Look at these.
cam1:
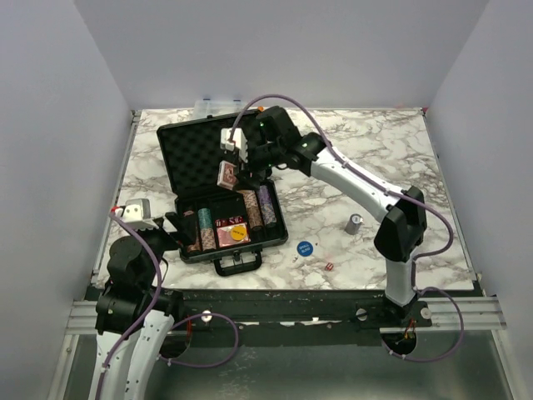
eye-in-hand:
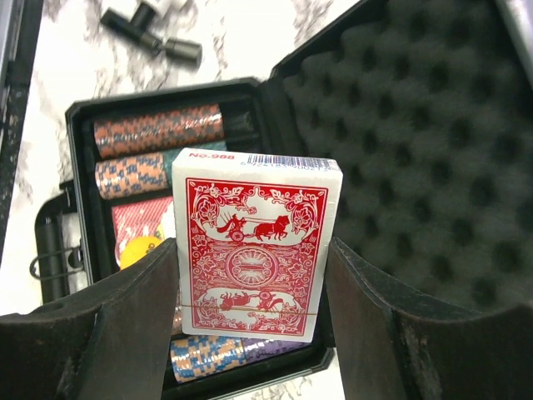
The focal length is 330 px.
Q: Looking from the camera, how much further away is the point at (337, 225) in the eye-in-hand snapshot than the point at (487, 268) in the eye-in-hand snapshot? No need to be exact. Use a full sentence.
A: The depth offset of the point at (337, 225) in the eye-in-hand snapshot relative to the point at (487, 268) in the eye-in-hand snapshot is 0.09 m.
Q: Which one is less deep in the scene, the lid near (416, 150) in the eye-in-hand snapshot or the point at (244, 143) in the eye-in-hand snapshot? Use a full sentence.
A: Of the lid near (416, 150) in the eye-in-hand snapshot and the point at (244, 143) in the eye-in-hand snapshot, the shallower in depth is the lid near (416, 150) in the eye-in-hand snapshot.
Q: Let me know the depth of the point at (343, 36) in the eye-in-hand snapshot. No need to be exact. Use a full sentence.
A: The camera sees the point at (343, 36) in the eye-in-hand snapshot at a depth of 0.32 m.
